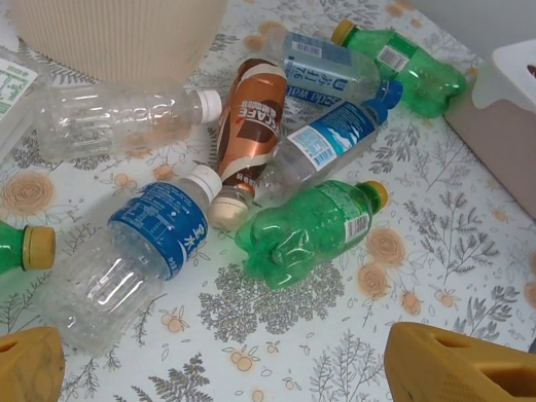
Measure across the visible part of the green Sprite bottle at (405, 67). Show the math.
Physical span ~ 15.4 cm
Opposite edges: (346, 19), (449, 102)
Span in pixels = sqrt((449 - 346)**2 + (102 - 19)**2) = 132 px
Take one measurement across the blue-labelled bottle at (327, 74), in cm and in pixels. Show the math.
Physical span ~ 15.1 cm
Opposite edges: (272, 57), (400, 97)
Span in pixels = sqrt((400 - 272)**2 + (97 - 57)**2) = 134 px
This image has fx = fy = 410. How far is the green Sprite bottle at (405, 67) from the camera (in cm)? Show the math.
Distance = focal length * physical span / span in pixels = 410 * 15.4 / 132 = 47.8 cm
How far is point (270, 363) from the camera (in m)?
0.308
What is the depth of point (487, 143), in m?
0.455
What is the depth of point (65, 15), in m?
0.355
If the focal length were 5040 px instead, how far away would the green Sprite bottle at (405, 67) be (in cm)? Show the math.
Distance = focal length * physical span / span in pixels = 5040 * 15.4 / 132 = 588.0 cm
